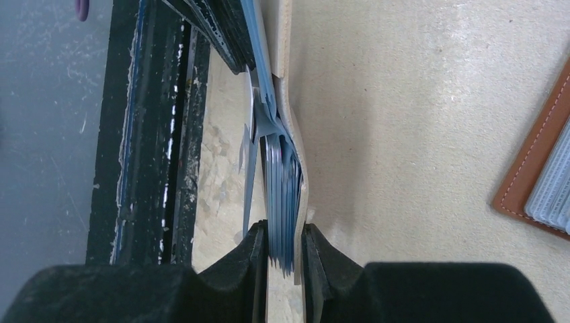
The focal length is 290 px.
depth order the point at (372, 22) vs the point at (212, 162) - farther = the point at (212, 162)
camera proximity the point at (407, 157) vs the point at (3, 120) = the point at (407, 157)
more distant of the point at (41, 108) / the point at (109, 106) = the point at (41, 108)
